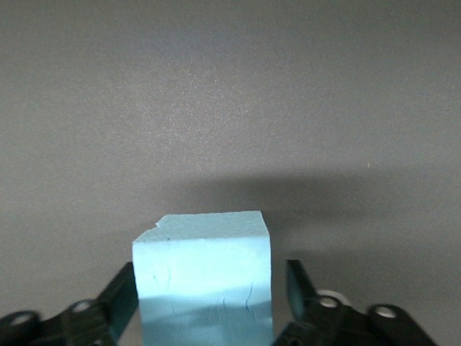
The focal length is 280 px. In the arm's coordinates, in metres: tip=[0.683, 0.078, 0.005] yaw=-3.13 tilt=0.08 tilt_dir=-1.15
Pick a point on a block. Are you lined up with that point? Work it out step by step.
Block: at (204, 277)
Going straight down, the gripper lands at: (215, 281)
Error right in the image ≈ 0.001 m
Error up in the image ≈ 0.024 m
Image right, in the arm's axes = (cos(yaw), sin(yaw)) = (cos(-3.13), sin(-3.13)) = (-1.000, -0.012)
Image up, in the arm's axes = (-sin(yaw), cos(yaw)) = (0.012, -1.000)
Move = error right * image right + error up * image up = 0.001 * (-1.000, -0.012) + 0.024 * (0.012, -1.000) = (-0.001, -0.024) m
New position = tip + move = (0.683, 0.078) + (-0.001, -0.024) = (0.682, 0.054) m
Distance to move = sqrt((-0.001)^2 + (-0.024)^2) = 0.024 m
Lined up (within 0.02 m)? 0.024 >= 0.02, so no
